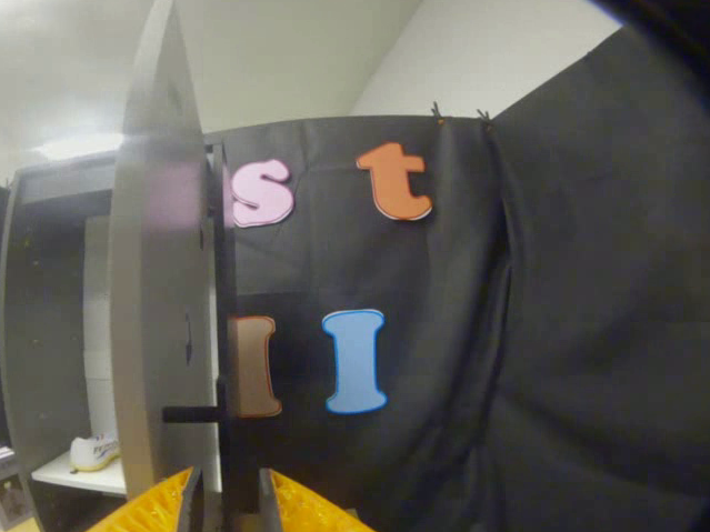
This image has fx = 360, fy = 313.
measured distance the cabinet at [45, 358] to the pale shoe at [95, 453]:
226 mm
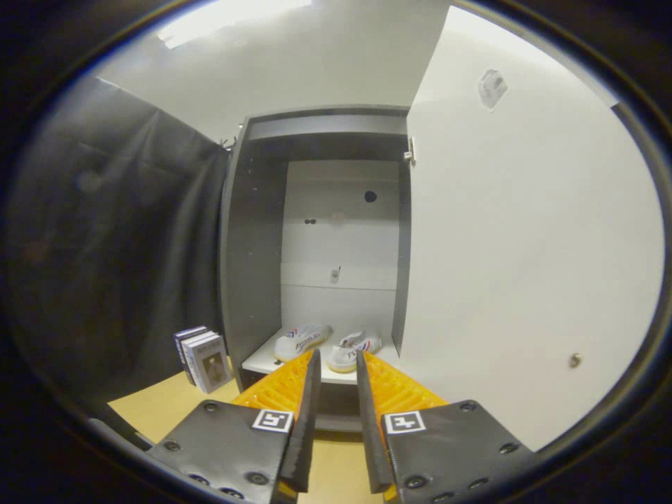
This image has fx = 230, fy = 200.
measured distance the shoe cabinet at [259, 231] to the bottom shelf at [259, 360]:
343 mm
